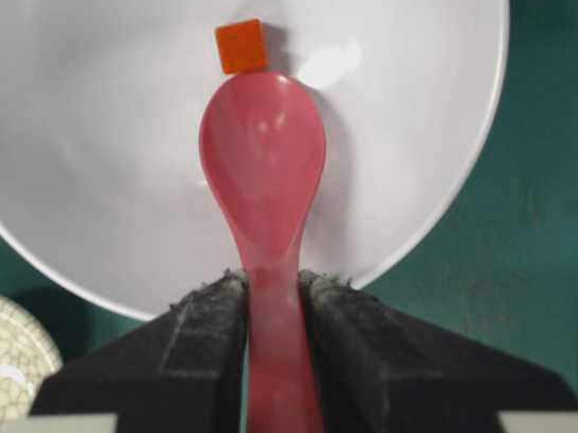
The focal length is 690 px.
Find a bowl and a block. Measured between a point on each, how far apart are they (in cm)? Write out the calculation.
Bowl: at (58, 150), depth ≈ 22.0 cm
Block: at (240, 46), depth ≈ 21.8 cm
Difference in the image plane ≈ 6.6 cm
Depth difference = 22.0 - 21.8 = 0.2 cm
Straight-line distance = √(difference in the image plane² + depth difference²) = √(6.6² + 0.2²) = 6.6 cm
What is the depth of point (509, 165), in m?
0.245
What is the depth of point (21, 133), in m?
0.211
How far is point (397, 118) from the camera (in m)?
0.206
